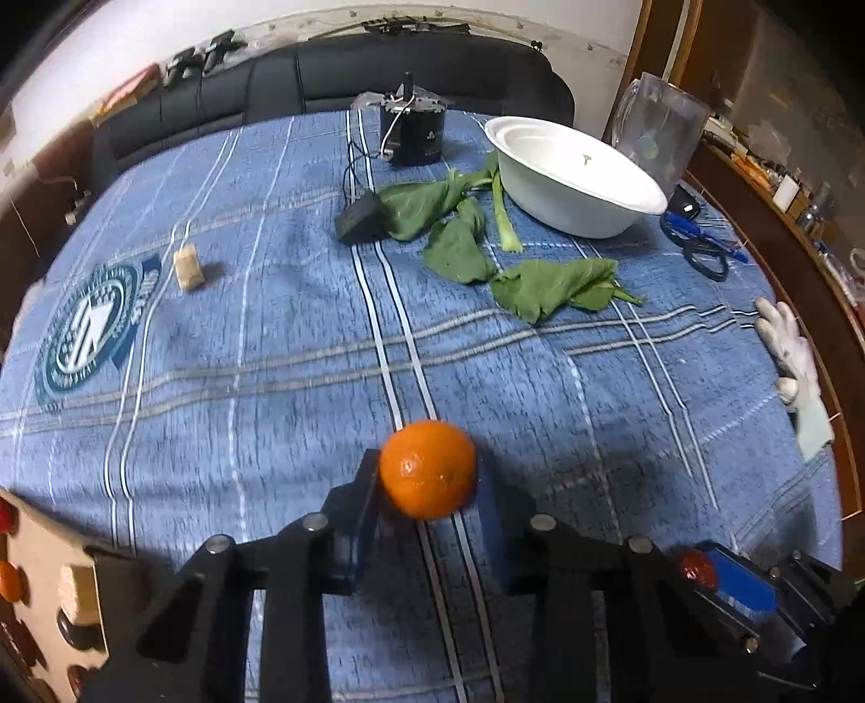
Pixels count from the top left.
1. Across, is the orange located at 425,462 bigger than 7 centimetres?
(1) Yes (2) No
(2) No
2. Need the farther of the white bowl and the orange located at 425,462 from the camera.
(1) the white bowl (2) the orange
(1) the white bowl
